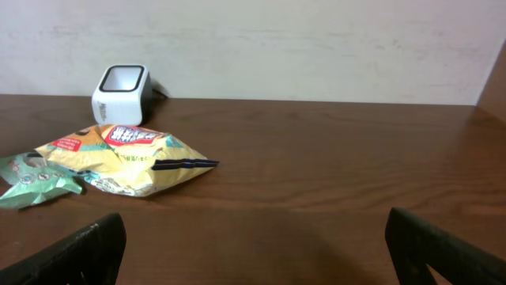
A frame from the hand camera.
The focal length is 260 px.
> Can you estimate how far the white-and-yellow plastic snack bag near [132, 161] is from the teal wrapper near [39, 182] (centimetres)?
Approx. 11.2 centimetres.
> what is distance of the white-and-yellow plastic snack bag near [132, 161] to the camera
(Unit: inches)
Approx. 12.8 inches.
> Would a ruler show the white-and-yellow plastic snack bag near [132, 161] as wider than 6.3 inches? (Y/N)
N.
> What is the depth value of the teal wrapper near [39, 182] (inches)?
Approx. 12.3 inches.
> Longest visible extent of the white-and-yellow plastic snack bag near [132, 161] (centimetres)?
Approx. 22.8 centimetres.
